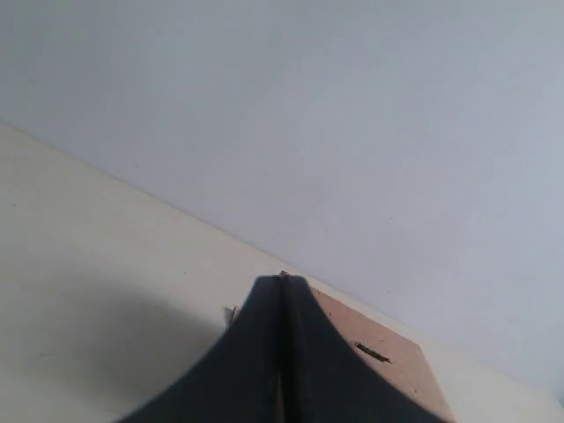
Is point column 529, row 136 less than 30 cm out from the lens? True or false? false
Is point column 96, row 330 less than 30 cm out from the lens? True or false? false
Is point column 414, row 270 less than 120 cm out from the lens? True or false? true
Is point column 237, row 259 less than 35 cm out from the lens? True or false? false
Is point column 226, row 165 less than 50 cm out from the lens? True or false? false
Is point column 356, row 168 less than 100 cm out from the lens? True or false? true
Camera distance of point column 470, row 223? 77.0 cm
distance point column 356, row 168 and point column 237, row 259 24.0 cm
